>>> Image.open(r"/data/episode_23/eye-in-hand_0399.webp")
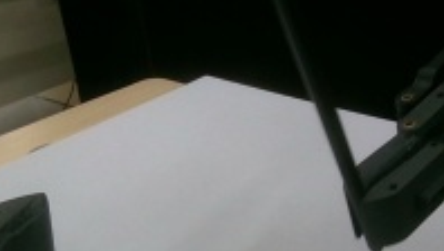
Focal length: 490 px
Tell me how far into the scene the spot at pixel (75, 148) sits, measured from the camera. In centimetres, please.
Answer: 49.2
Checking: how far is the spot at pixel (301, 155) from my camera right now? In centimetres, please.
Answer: 47.7
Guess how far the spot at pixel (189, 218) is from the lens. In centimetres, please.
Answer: 38.2
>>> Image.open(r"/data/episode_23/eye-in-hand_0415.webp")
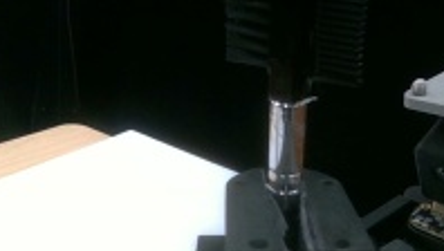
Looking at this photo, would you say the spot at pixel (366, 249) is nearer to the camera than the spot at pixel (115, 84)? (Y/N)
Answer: Y
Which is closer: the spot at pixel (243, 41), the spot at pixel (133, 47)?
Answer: spot at pixel (243, 41)
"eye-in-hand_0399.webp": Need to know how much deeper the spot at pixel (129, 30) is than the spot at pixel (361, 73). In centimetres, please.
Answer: 39.7
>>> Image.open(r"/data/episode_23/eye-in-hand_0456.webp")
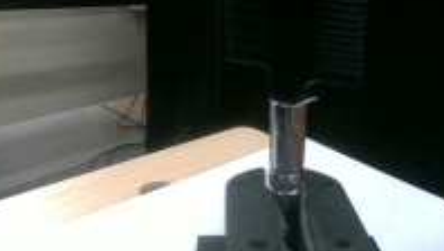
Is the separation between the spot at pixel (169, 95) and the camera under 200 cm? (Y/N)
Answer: Y
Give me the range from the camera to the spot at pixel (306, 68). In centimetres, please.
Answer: 8.7
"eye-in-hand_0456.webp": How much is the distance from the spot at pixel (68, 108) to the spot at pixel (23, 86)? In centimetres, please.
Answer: 20.6
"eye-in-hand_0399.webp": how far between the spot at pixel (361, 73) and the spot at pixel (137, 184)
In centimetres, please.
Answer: 82.2
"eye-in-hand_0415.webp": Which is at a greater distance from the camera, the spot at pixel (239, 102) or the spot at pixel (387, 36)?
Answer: spot at pixel (239, 102)
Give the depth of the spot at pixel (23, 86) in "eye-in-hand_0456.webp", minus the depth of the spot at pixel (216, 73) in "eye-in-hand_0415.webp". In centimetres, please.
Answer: 33.4
